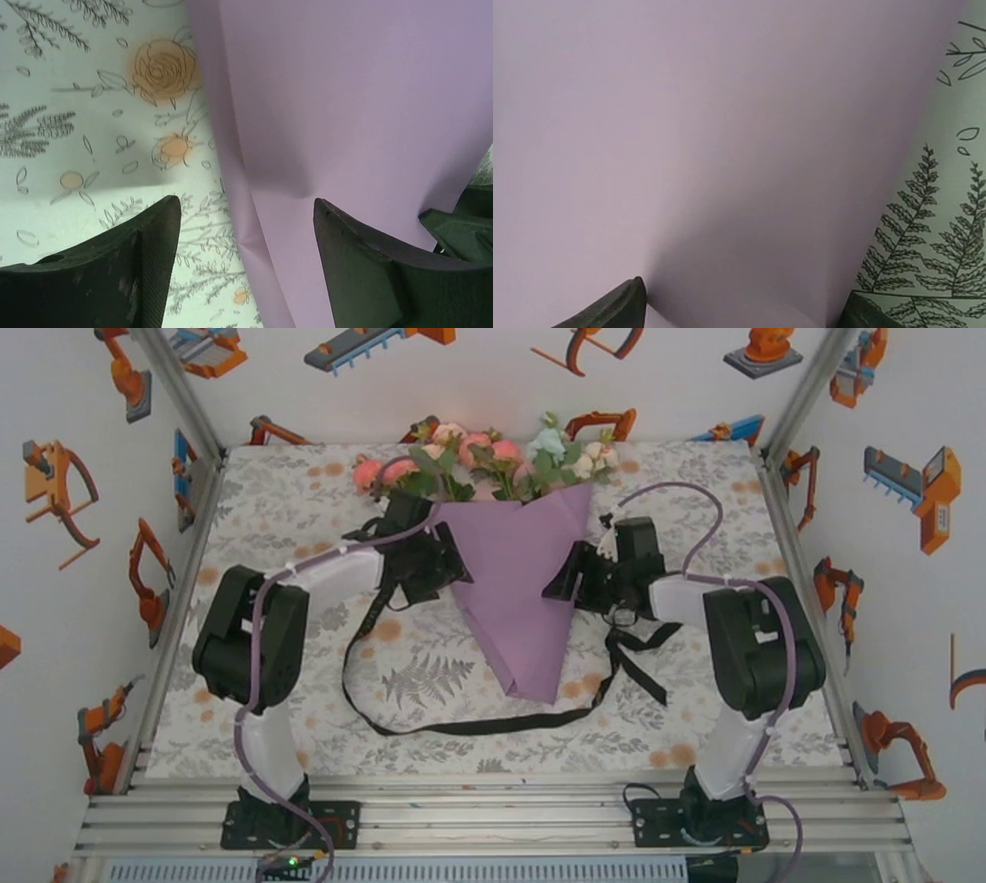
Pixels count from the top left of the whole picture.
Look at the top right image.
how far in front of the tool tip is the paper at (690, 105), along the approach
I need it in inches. Roughly 1.7 inches ahead of the tips.
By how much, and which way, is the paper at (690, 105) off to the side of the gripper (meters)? Should be 0.013 meters to the left.
